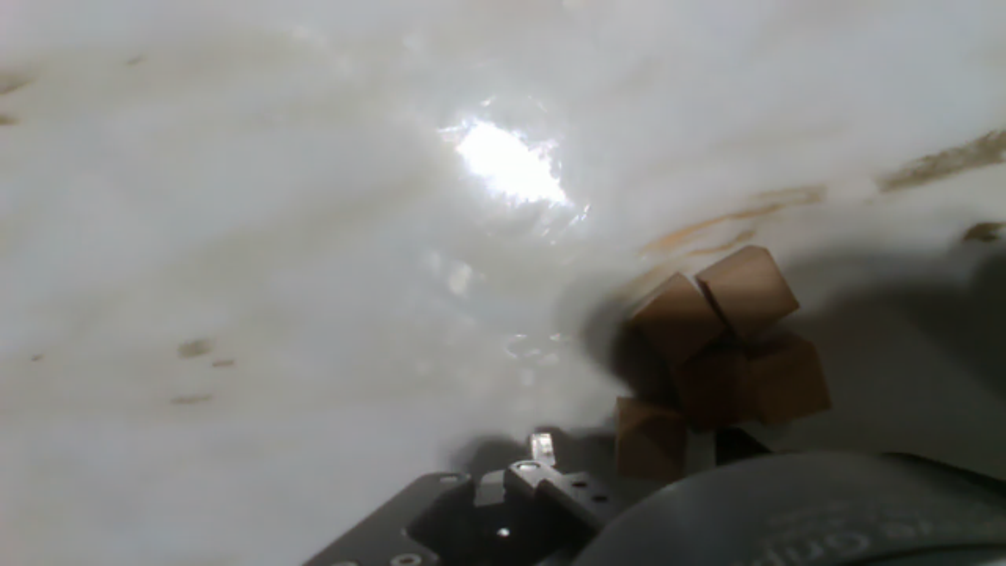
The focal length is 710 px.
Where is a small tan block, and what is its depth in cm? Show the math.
Pixel: (742, 282)
Endpoints: (727, 256), (768, 327)
Apparent span = sqrt((768 - 727)^2 + (327 - 256)^2) = 82 px
Physical span ≈ 2.4 cm
Distance from the camera = focal length * physical span / apparent span = 710 * 2.4 / 82 = 20.8 cm
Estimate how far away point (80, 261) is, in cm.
23.6
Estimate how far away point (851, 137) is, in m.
0.216
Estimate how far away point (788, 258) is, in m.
0.220
